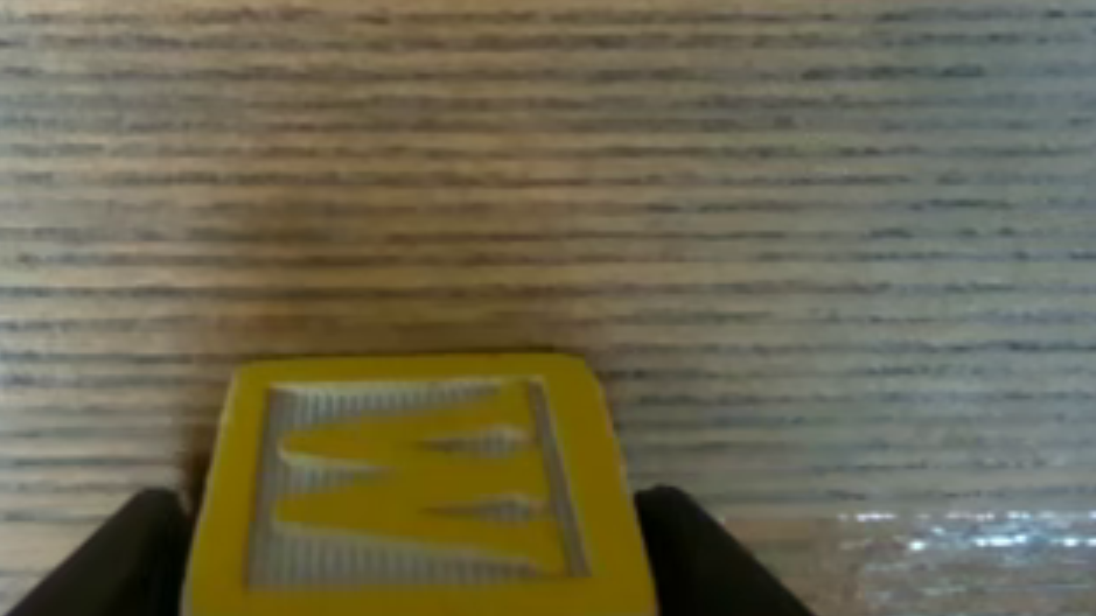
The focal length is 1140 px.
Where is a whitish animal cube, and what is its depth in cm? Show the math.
Position in the image: (421, 603)
Edge pixels: (190, 563), (646, 563)
Size in pixels = 646 - 190 = 456 px
Physical size: about 3.1 cm
Depth = focal length * physical size / size in pixels = 1140 * 3.1 / 456 = 7.8 cm
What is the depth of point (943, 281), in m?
0.10
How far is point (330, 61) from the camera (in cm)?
8.6
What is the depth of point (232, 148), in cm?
8.8
